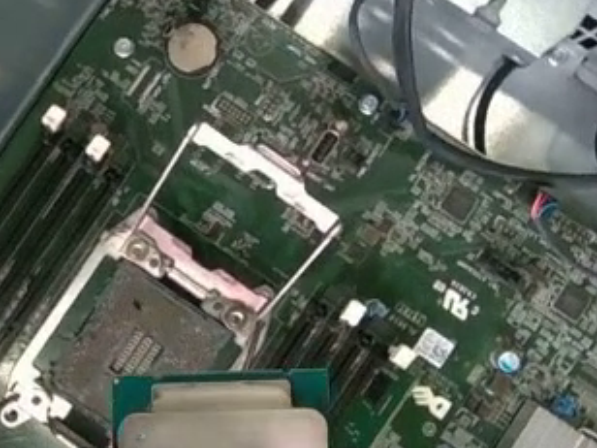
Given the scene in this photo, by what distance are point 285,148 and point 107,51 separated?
8.2cm

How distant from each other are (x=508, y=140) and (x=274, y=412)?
0.210 metres

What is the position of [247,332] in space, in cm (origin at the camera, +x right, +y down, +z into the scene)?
(-2.0, 4.2, 30.2)

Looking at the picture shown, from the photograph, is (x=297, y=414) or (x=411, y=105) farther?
(x=411, y=105)

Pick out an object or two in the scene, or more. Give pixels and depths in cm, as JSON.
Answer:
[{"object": "cpu cover", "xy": [270, 177], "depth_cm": 30.8}]

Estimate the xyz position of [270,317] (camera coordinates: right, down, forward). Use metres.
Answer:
(-0.012, 0.036, 0.307)

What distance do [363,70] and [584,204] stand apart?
0.106 meters

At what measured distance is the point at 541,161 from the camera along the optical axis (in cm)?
33.9

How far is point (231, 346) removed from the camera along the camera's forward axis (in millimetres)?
303

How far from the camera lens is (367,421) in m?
0.301

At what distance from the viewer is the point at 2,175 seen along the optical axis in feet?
0.967

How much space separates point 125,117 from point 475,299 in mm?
157

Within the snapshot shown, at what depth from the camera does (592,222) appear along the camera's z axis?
13.26 inches

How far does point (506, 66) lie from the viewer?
12.82 inches

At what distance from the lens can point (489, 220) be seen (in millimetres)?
321

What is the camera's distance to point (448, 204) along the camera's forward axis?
12.53 inches

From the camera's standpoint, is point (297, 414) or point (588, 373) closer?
point (297, 414)

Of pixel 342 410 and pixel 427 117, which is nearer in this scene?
pixel 342 410
